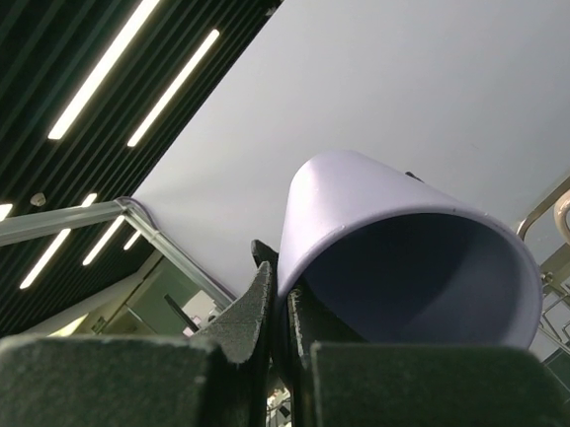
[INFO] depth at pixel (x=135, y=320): 3.99m
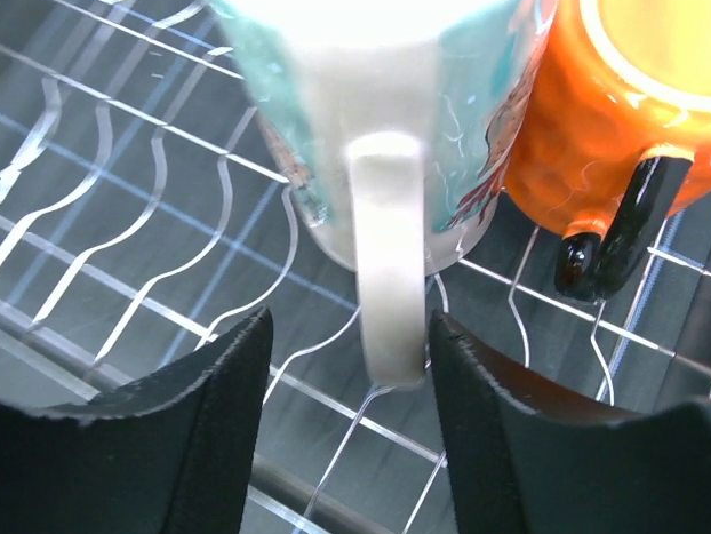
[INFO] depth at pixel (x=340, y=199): 0.13m
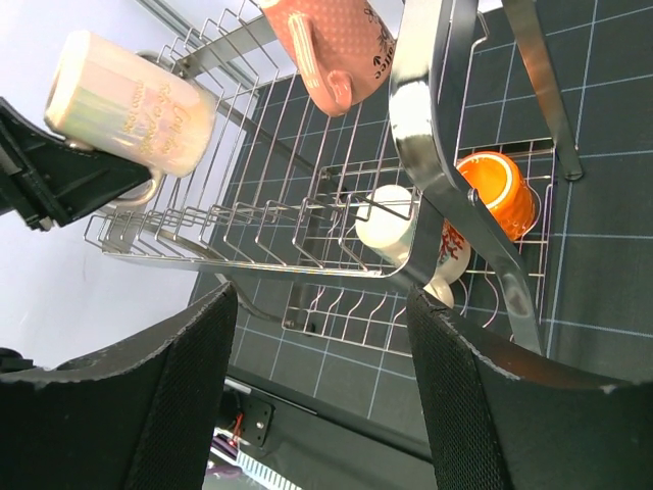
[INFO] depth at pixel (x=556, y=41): 0.59m
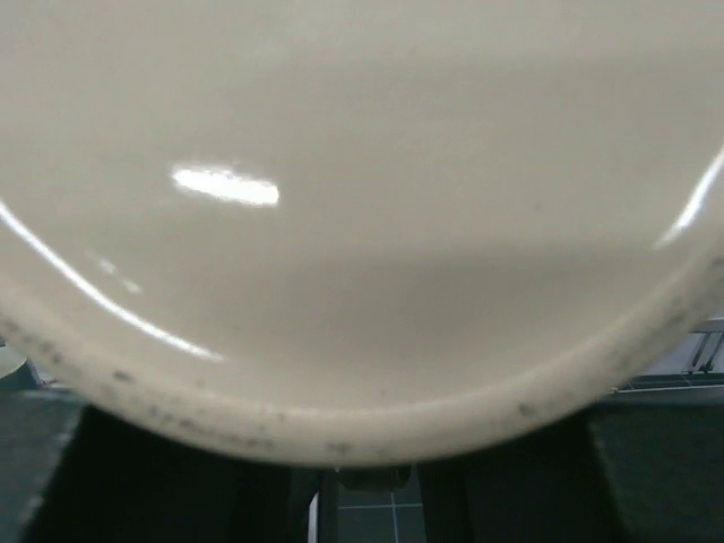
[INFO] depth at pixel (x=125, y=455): 0.04m
